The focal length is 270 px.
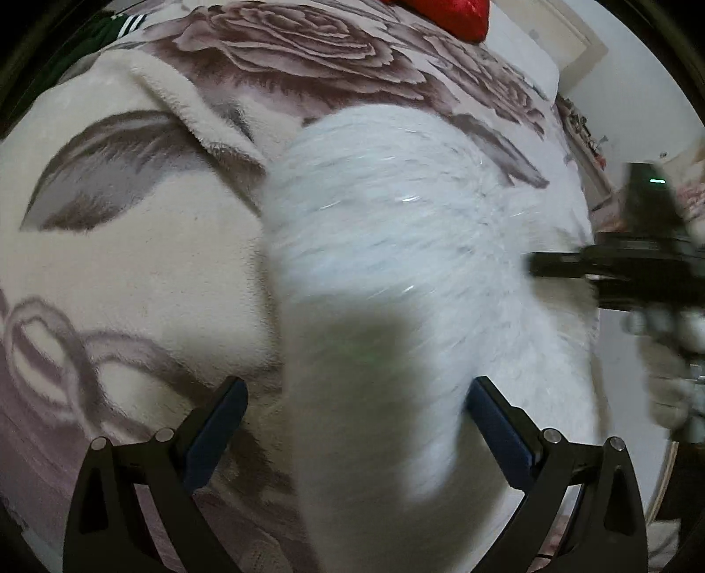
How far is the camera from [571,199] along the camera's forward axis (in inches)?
17.28

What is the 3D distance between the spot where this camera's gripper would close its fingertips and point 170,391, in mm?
117

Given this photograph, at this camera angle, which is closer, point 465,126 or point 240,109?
point 240,109

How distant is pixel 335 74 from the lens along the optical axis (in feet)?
0.79

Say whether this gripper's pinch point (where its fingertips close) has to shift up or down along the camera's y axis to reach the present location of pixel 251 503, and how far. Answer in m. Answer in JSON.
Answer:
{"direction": "down", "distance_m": 0.105}

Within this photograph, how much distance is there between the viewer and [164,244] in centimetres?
14.2

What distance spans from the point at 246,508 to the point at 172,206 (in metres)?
0.21

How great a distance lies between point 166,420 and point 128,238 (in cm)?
12.5

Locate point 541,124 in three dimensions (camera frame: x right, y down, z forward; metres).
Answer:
(0.544, -0.509, 0.522)

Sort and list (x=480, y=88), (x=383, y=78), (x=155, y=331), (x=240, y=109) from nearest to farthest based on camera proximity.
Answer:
(x=155, y=331) → (x=240, y=109) → (x=383, y=78) → (x=480, y=88)

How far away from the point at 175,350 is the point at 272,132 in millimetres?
183

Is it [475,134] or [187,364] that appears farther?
[475,134]

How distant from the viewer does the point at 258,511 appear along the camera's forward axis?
0.441 feet

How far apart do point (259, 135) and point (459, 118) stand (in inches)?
11.95

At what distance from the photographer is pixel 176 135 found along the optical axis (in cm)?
14.9

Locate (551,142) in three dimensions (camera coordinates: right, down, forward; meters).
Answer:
(0.551, -0.436, 0.510)

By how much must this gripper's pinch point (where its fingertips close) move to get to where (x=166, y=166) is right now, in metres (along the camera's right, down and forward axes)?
(-0.140, -0.133, 0.016)

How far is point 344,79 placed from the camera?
244 mm

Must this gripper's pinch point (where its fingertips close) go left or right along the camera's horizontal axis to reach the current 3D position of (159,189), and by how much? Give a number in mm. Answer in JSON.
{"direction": "left", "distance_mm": 141}

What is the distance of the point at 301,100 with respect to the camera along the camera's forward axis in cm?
21.0

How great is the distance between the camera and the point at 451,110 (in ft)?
1.04

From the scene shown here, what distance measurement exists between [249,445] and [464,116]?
1.586 ft

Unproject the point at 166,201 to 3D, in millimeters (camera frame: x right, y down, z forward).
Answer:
(-131, -67, 146)

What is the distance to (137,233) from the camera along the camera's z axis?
0.453ft

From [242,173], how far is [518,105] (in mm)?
740

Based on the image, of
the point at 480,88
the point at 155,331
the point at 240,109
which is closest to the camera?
the point at 155,331

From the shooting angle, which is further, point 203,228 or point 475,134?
point 475,134
